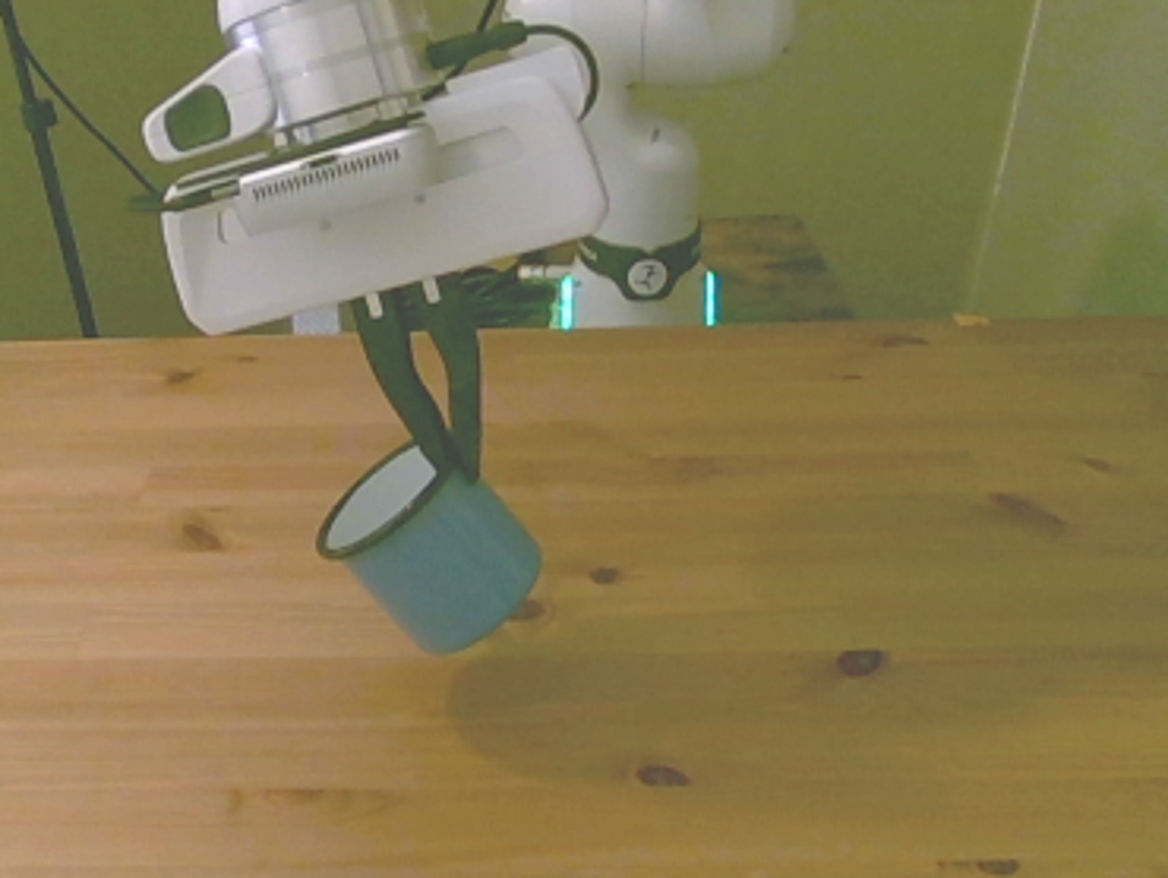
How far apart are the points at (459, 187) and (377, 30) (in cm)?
7.4
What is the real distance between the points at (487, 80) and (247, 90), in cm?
10.0
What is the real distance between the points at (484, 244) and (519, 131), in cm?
5.1
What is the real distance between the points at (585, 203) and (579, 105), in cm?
4.3
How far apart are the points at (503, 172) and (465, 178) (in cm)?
1.7
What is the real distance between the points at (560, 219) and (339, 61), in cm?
11.3
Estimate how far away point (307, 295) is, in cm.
55.9
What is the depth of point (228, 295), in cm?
56.5
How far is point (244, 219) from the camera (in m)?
0.556
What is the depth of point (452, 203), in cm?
53.6
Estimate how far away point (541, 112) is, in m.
0.518
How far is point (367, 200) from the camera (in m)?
0.542
